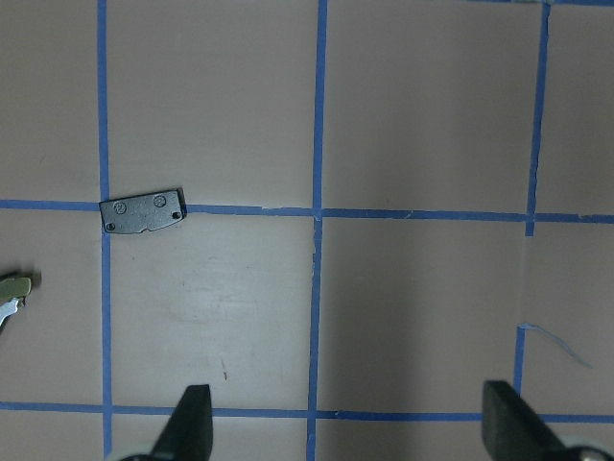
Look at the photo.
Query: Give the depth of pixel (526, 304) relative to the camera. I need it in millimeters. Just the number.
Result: 517
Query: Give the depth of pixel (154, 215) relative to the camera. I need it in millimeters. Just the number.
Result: 495
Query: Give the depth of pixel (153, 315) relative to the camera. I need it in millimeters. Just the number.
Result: 514
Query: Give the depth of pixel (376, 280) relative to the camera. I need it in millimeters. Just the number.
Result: 512
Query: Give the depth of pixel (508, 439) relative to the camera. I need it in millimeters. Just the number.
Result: 125
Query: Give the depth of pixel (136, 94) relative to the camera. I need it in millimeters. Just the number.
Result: 490
